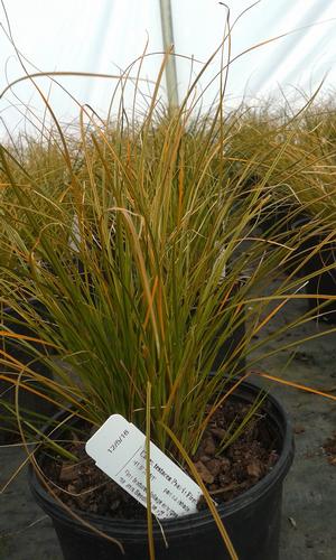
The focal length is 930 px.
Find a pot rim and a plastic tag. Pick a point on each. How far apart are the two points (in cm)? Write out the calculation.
Pot rim: pixel (194, 516), depth ≈ 58.1 cm
Plastic tag: pixel (131, 468), depth ≈ 59.1 cm
Difference in the image plane ≈ 4.9 cm
Depth difference = 59.1 − 58.1 = 1.0 cm
Distance = √(difference in the image plane² + depth difference²) = √(4.9² + 1.0²) = 5.0 cm
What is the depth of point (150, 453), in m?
0.588
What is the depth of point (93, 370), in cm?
64.6
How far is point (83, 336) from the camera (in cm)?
64.7
